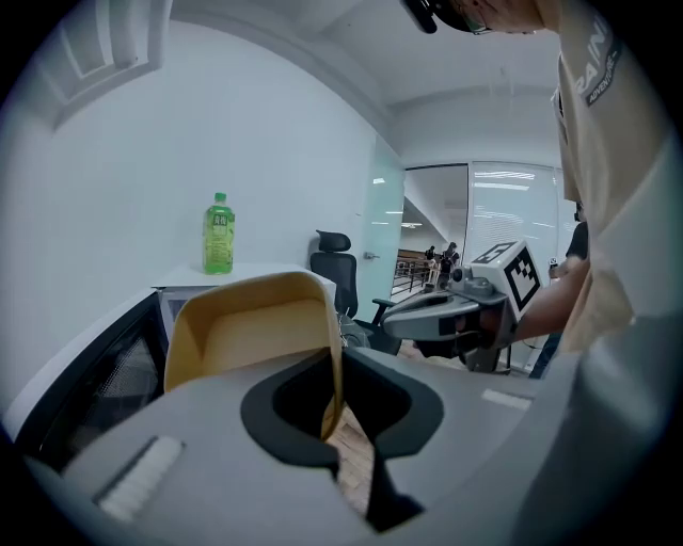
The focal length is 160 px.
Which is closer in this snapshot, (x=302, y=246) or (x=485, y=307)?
(x=485, y=307)

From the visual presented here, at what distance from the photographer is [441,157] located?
1612 mm

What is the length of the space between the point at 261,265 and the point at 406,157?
2398 millimetres

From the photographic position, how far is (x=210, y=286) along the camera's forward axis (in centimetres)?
27.2

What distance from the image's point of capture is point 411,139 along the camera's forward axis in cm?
179.5

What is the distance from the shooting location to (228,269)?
1.210ft

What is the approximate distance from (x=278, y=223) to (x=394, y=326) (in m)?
1.00

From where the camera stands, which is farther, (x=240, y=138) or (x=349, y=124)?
(x=349, y=124)

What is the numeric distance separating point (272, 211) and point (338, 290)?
0.71m

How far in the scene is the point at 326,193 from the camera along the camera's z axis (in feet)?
3.92

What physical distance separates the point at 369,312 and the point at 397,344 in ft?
2.96

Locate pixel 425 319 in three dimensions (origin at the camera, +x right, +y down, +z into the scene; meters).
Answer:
(0.083, 0.047, 0.143)

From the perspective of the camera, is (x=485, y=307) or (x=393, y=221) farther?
(x=393, y=221)

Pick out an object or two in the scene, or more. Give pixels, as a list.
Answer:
- food container [251,331]

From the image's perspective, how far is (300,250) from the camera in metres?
1.14

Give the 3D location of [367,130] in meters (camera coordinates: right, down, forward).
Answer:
(0.297, -1.507, 1.388)

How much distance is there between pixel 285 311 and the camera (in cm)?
14.2

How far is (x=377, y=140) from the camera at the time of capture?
4.968ft
